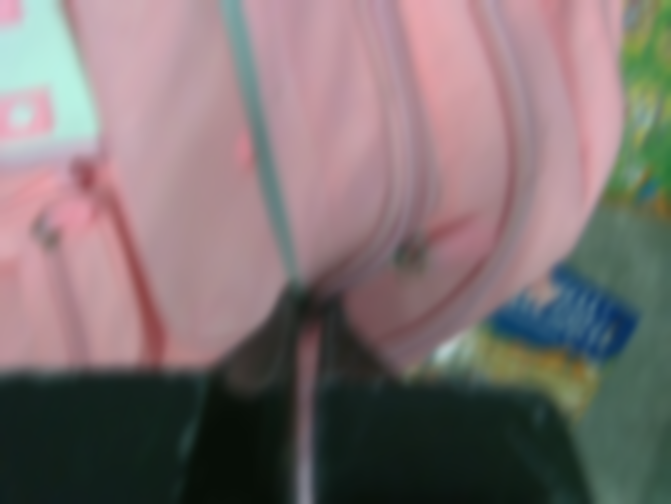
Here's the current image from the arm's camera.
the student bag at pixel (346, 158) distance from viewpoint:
13 cm
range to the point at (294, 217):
13 cm
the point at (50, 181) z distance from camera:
19 cm
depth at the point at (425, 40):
14 cm
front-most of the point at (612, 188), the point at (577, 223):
the point at (577, 223)
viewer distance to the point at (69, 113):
18 cm
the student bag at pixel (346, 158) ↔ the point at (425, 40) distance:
5 cm
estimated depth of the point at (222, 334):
15 cm
